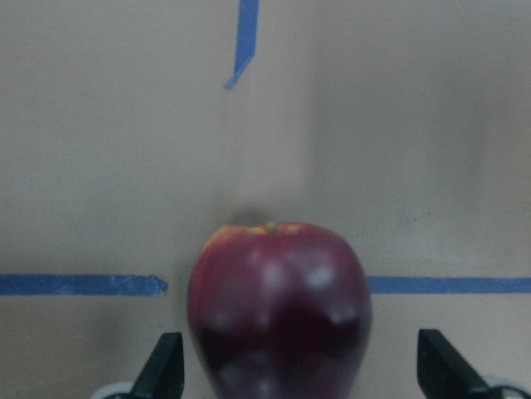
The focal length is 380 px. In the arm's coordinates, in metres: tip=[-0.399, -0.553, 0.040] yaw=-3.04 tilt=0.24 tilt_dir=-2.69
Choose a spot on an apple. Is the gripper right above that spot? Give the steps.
Apple: at (279, 303)
Where the gripper would land: (289, 328)
Error right in the picture ≈ -0.005 m
Error up in the picture ≈ 0.012 m
Picture right, in the arm's axes = (cos(yaw), sin(yaw)) = (cos(-3.04), sin(-3.04)) = (-0.995, -0.101)
Picture up, in the arm's axes = (-sin(yaw), cos(yaw)) = (0.101, -0.995)
Move = error right × picture right + error up × picture up = -0.005 × (-0.995, -0.101) + 0.012 × (0.101, -0.995) = (0.006, -0.011) m
Target = tip + move = (-0.399, -0.553) + (0.006, -0.011) = (-0.393, -0.564) m
Length of the move = √(0.006² + (-0.011)²) = 0.013 m
Lined up (within 0.02 m)? 0.013 < 0.02, so yes
